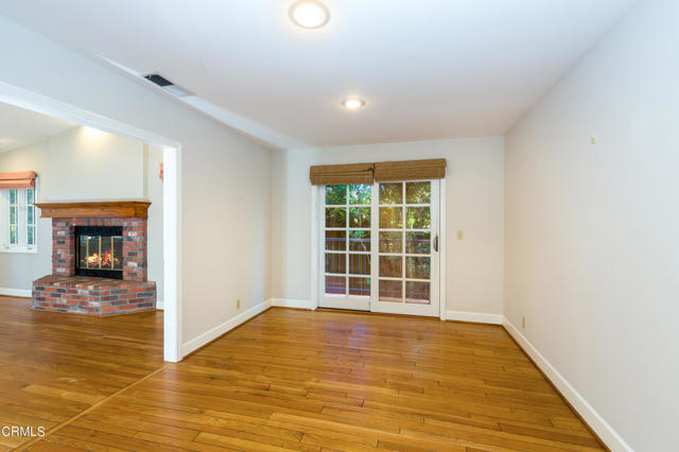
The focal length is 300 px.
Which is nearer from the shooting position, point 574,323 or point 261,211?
point 574,323

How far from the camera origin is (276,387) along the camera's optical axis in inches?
95.0

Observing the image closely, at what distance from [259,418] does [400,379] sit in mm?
1178

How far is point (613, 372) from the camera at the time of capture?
1.73 m

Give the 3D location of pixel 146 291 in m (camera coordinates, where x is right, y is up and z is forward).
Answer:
(-2.94, -0.99, 4.60)

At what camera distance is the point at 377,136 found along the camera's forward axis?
390cm

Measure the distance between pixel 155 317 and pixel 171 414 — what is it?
2615mm

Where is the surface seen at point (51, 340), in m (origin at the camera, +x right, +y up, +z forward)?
(-3.23, -1.28, 3.39)

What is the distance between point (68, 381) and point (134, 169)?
313 centimetres

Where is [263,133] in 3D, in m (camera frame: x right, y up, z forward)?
(-0.95, 1.16, 3.78)

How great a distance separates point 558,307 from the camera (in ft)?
7.82

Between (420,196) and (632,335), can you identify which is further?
(420,196)

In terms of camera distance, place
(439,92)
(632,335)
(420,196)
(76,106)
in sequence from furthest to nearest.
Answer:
1. (420,196)
2. (439,92)
3. (76,106)
4. (632,335)

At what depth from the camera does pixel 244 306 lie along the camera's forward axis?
13.1 feet

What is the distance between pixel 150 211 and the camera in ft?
15.3

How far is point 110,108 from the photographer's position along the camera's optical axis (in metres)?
2.23

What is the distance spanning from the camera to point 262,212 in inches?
176

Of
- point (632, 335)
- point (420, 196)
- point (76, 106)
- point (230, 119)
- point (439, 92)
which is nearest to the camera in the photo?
point (632, 335)

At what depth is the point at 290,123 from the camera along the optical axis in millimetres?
3410

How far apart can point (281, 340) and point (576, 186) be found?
121 inches

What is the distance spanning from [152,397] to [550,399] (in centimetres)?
299

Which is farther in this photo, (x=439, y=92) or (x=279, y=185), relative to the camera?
(x=279, y=185)

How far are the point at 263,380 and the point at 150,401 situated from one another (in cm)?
82
